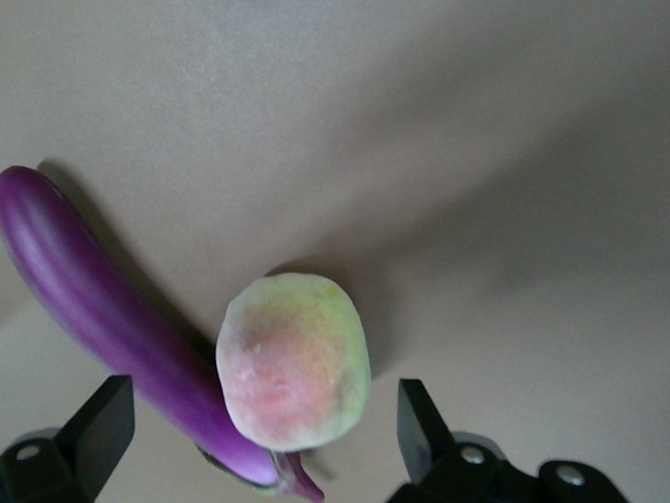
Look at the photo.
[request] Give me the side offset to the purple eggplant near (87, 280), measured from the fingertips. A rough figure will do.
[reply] left by 9cm
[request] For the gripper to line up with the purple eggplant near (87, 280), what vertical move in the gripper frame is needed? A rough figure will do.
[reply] up by 3cm
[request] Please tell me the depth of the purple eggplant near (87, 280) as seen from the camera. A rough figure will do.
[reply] about 21cm
